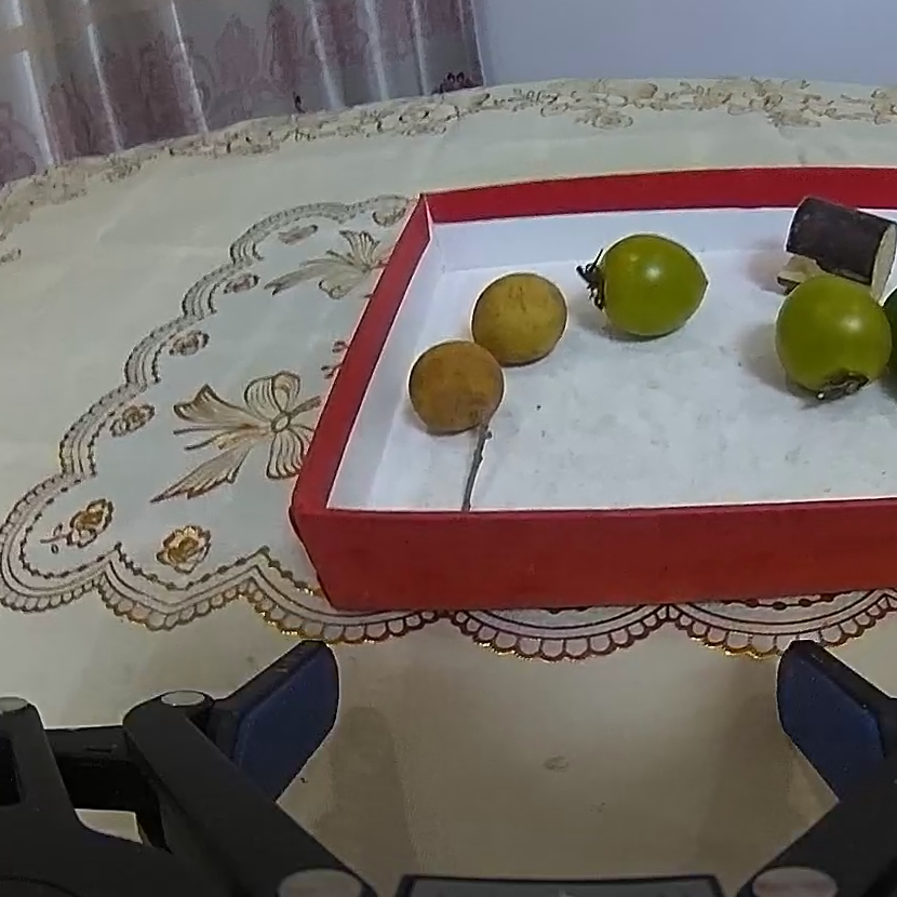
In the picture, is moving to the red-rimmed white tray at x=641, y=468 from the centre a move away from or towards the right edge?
towards
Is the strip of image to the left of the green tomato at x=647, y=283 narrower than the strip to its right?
no
